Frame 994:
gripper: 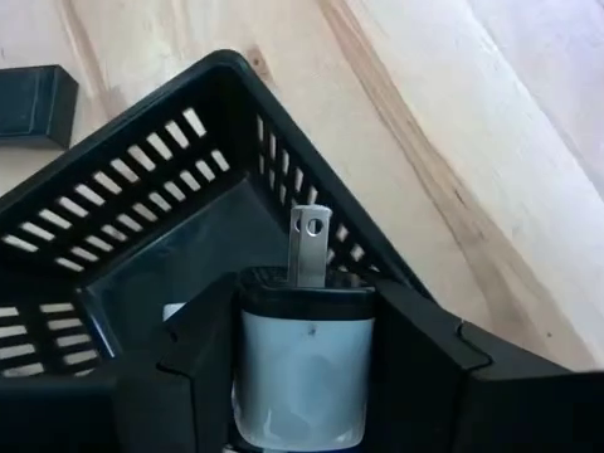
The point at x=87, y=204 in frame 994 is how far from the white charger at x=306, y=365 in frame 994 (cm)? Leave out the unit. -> 9.2
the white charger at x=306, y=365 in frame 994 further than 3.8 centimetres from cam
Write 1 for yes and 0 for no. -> 1
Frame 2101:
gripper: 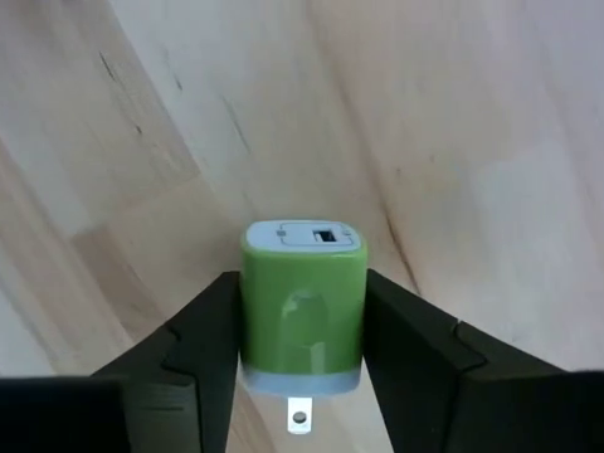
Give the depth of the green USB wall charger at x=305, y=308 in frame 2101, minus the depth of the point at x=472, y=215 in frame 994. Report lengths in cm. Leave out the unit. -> -6.8
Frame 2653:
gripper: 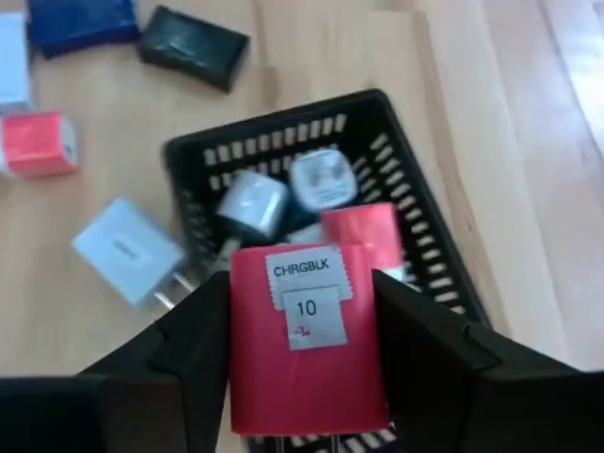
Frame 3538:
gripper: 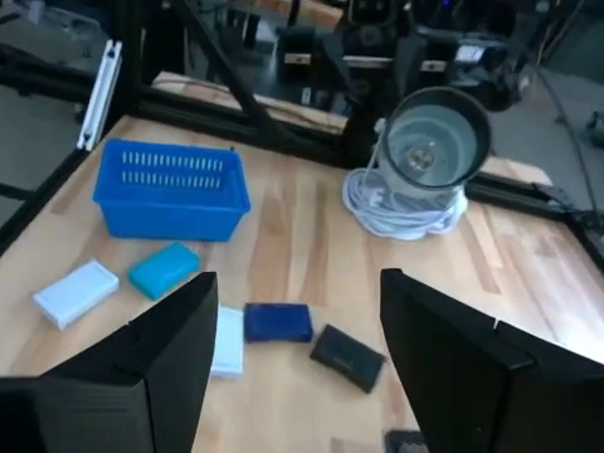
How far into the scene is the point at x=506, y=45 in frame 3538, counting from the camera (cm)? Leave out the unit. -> 49.2
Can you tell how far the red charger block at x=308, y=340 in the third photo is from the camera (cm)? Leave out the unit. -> 8.7
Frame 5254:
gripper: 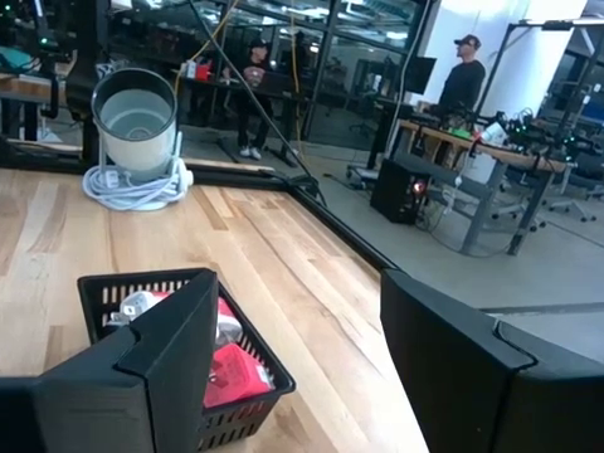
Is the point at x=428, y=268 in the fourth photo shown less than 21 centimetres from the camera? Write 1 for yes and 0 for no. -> 0
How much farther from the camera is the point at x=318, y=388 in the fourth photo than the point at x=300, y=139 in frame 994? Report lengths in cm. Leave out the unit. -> 24.4
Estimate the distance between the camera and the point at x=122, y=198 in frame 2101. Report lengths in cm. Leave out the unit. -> 11.0
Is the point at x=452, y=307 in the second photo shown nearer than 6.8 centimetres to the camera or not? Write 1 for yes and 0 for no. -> 0
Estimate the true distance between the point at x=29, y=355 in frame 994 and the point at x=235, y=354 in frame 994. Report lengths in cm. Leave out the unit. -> 8.0
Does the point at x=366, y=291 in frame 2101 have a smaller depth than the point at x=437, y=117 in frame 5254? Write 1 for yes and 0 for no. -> 1
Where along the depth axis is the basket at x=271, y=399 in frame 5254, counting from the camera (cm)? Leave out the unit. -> 25.8
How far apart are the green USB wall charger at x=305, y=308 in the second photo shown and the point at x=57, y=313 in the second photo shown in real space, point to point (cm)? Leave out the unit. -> 8.0
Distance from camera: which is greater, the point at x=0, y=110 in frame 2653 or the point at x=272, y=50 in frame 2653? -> point at x=272, y=50 in frame 2653
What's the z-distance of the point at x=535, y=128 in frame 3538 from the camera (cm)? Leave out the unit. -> 339.2
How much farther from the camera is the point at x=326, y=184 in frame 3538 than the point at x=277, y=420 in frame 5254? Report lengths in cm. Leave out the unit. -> 30.6
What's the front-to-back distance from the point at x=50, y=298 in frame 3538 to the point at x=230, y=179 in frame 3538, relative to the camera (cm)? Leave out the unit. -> 16.6
